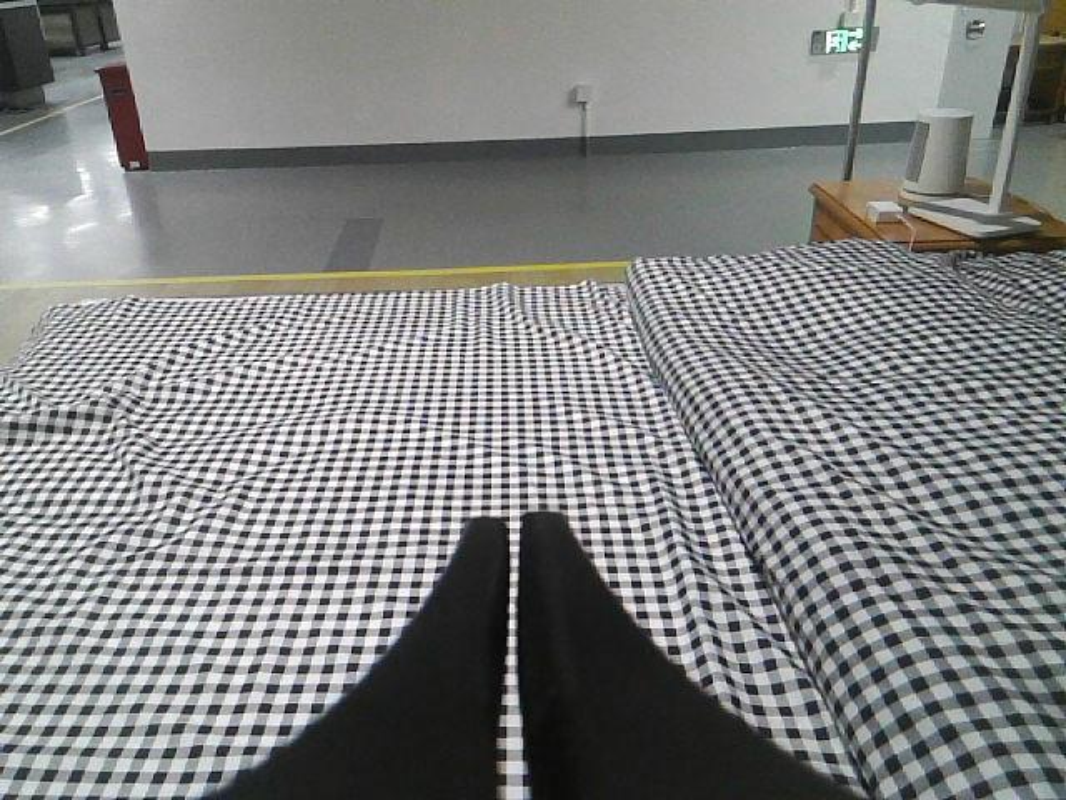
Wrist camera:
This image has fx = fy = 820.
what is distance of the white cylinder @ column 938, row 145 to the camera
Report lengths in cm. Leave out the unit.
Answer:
180.9
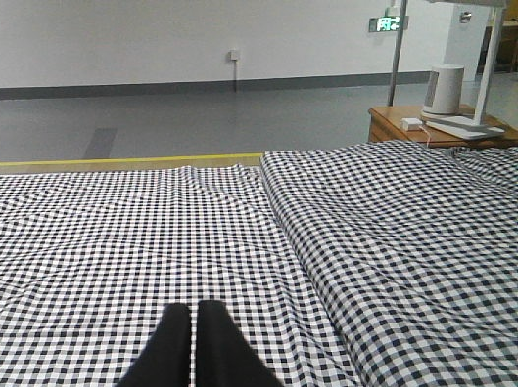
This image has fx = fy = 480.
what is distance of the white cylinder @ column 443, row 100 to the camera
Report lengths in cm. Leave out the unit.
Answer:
183.4
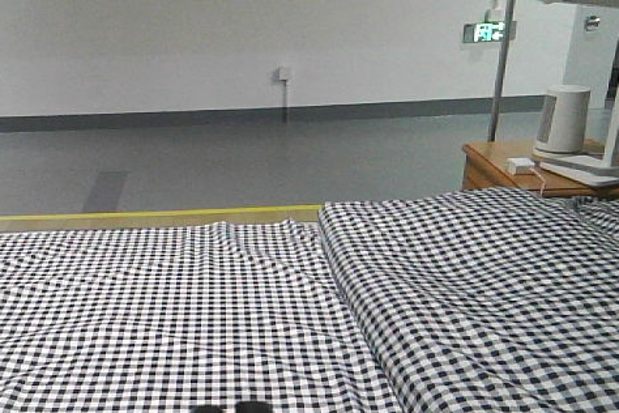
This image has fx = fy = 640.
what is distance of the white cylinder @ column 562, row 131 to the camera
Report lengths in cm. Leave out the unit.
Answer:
183.1
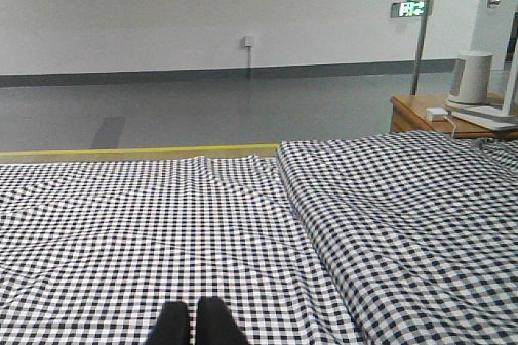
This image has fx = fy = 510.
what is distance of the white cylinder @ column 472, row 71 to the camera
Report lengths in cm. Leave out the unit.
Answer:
179.3
